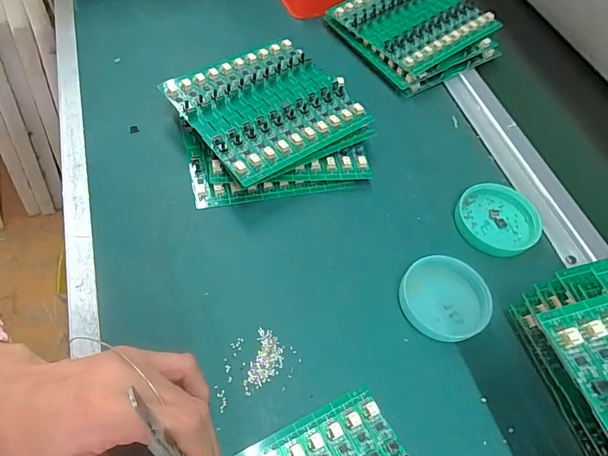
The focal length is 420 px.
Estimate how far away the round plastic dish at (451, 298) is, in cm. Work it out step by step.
Edges: (398, 298), (492, 298)
Real size ≈ 7.0 cm
Size in pixels = 492 - 398 = 94 px
Depth = focal length · real size / size in pixels = 420 · 7.0 / 94 = 31.3 cm
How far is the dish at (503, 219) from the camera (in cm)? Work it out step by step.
Edges: (454, 221), (541, 221)
Real size ≈ 7.3 cm
Size in pixels = 541 - 454 = 87 px
Depth = focal length · real size / size in pixels = 420 · 7.3 / 87 = 35.2 cm
